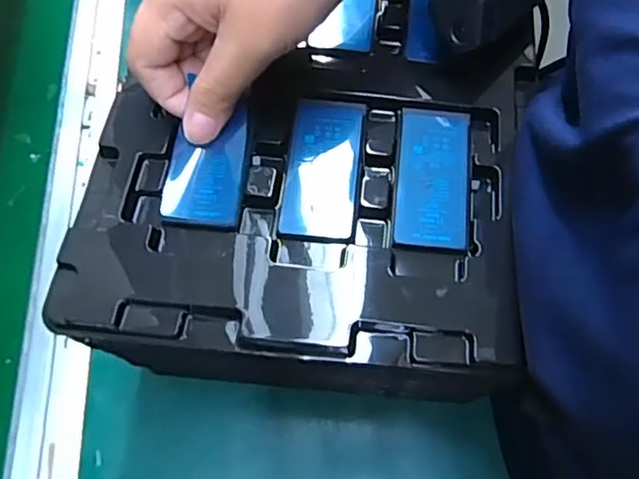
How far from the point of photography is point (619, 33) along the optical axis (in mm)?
170

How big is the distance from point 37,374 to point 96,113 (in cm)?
20.7

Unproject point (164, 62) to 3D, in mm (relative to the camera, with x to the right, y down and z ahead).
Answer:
(-69, -81, 259)

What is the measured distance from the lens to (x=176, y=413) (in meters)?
0.387

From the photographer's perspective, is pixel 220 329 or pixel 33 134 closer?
pixel 220 329

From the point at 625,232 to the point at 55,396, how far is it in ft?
1.207

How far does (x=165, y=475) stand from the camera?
1.231 ft

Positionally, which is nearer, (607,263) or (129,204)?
(607,263)

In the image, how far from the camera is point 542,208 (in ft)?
0.753

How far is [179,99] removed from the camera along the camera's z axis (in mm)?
274

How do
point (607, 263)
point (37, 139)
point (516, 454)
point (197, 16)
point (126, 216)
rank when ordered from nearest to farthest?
point (607, 263)
point (197, 16)
point (126, 216)
point (516, 454)
point (37, 139)

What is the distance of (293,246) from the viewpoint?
0.275 m

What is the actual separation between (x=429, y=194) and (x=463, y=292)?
5.2 cm

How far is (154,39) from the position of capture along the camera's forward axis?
9.71 inches

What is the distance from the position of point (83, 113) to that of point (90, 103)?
11 millimetres

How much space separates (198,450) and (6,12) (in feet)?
1.359

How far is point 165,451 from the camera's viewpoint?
1.247ft

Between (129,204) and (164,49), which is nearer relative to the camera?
(164,49)

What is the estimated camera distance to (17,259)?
1.454 ft

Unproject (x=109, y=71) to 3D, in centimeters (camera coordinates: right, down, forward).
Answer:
(-18.1, -14.8, 50.5)

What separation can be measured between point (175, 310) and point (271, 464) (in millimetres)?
166

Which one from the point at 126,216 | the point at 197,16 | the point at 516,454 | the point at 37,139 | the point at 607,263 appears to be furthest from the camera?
the point at 37,139

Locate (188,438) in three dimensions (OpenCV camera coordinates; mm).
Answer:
(-81, 124, 383)
